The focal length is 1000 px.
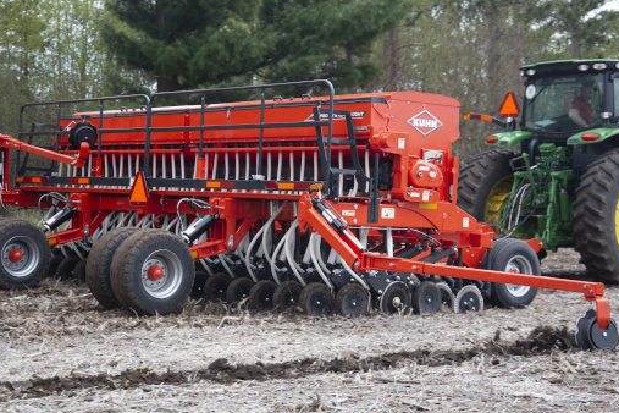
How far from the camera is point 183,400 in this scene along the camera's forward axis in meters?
4.96

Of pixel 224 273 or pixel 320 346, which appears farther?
pixel 224 273

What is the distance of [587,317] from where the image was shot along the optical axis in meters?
6.79

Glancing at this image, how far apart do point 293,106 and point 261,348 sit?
3.02 meters

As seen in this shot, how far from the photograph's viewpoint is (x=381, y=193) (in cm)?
872

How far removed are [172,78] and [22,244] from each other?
354 inches

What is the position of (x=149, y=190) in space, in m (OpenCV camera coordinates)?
(-1.55, -0.16, 9.72)

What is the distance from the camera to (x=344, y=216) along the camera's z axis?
8275mm

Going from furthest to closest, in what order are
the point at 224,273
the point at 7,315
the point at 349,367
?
the point at 224,273 > the point at 7,315 > the point at 349,367

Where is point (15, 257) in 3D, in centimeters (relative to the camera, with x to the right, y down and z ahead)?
(-295, 51, 1001)

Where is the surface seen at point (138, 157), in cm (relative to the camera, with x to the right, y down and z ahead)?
(-183, -53, 1072)

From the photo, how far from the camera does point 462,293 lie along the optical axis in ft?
29.6

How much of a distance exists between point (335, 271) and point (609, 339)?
8.33ft

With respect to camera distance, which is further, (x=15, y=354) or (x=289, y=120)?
(x=289, y=120)

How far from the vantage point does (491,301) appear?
30.8ft

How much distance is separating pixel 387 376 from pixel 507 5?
19.7m

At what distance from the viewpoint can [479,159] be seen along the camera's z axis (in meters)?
11.7

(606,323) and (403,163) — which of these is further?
(403,163)

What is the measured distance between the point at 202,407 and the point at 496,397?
1516 millimetres

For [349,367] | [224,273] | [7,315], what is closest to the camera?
[349,367]

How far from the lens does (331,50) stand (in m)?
19.4

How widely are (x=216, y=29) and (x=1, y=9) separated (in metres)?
7.02

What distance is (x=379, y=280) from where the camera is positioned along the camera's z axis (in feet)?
28.0
